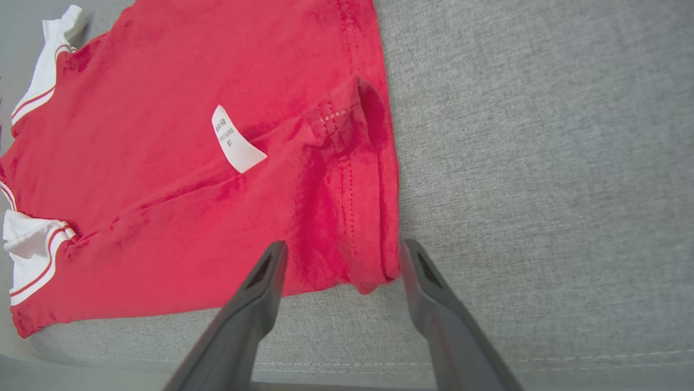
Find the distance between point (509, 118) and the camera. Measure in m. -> Around 0.126 m
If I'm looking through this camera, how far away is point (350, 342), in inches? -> Around 5.5 in
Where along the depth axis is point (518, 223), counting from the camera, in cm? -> Around 11.8 cm
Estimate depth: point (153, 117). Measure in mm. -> Around 212 mm
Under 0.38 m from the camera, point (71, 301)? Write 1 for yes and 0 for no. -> 1
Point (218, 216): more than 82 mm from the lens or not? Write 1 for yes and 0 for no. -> 1
